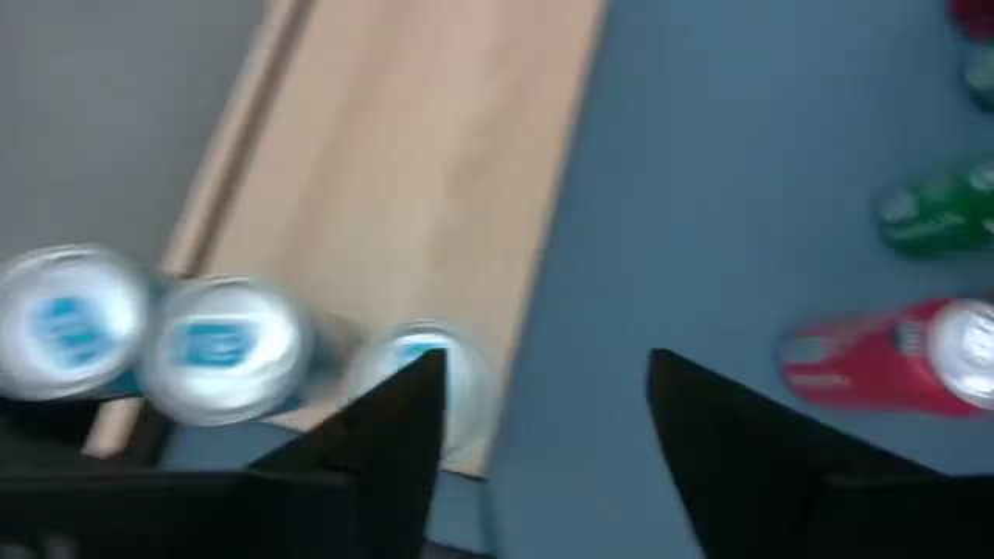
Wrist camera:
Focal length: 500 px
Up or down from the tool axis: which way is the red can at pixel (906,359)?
down
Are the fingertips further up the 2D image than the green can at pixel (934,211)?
no
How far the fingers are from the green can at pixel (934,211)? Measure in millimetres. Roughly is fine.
389
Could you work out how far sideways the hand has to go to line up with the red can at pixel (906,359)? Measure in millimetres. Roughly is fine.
right 207
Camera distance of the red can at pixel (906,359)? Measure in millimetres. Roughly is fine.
267
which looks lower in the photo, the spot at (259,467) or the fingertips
the spot at (259,467)
